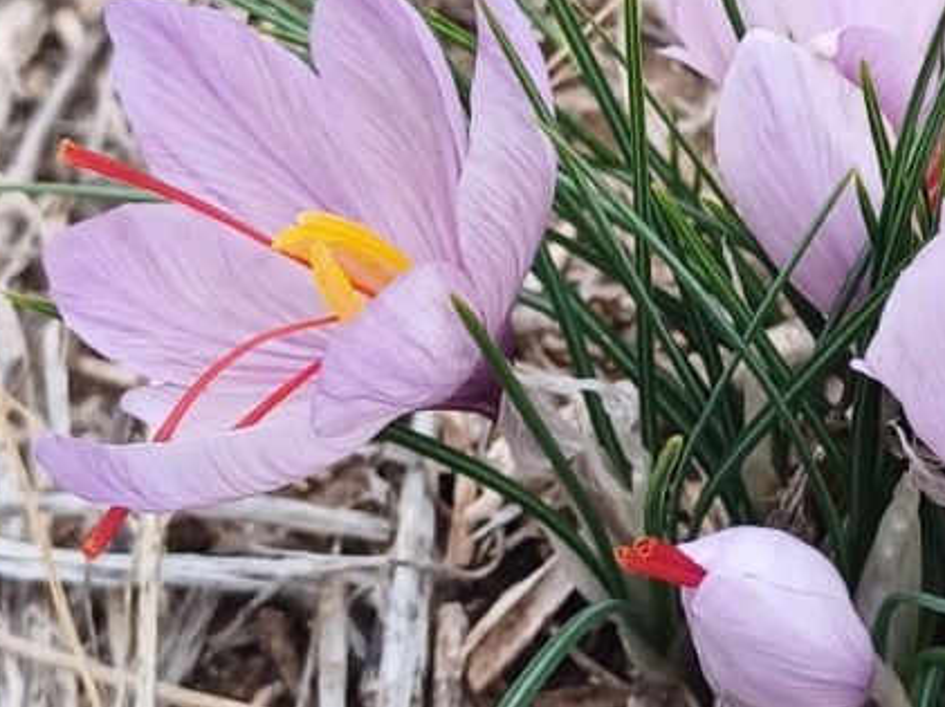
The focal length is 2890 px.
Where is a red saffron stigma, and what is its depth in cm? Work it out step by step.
Position in the image: (151, 185)
Edges: (59, 147), (270, 241)
Apparent size = √((270 - 59)² + (241 - 147)²) = 231 px
Physical size ≈ 2.0 cm
Depth = focal length × physical size / apparent size = 2890 × 2.0 / 231 = 25.0 cm
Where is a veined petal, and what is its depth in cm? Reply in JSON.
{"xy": [501, 155], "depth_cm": 25.3}
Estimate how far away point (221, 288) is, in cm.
27.3
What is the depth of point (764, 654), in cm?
25.8
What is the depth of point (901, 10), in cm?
27.2
